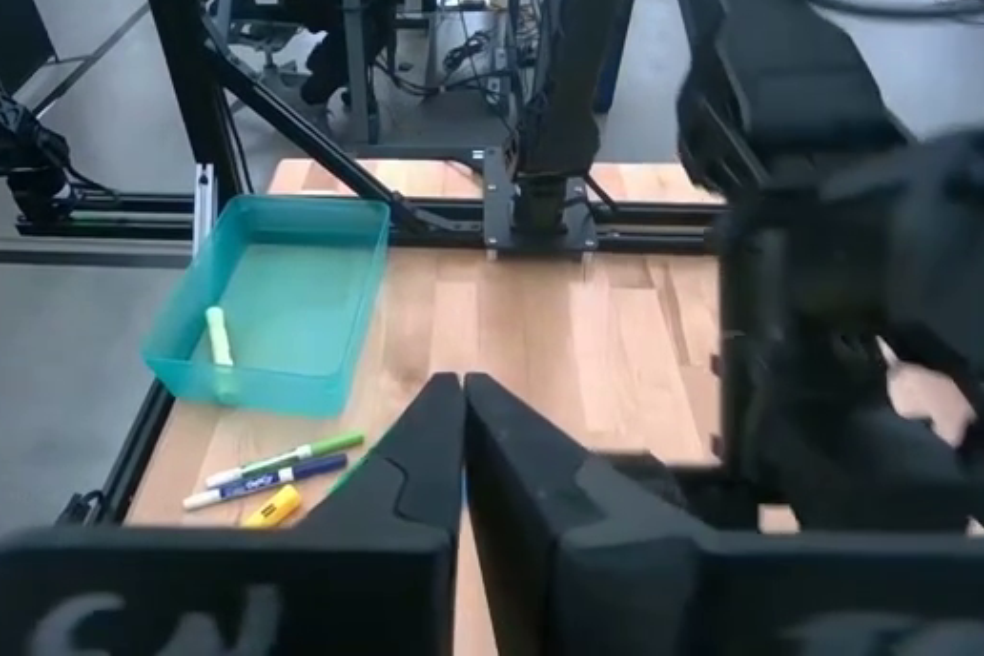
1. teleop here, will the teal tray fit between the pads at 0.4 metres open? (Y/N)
Y
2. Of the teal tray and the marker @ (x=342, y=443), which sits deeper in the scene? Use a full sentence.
Given the teal tray and the marker @ (x=342, y=443), the farther one from the lens is the teal tray.
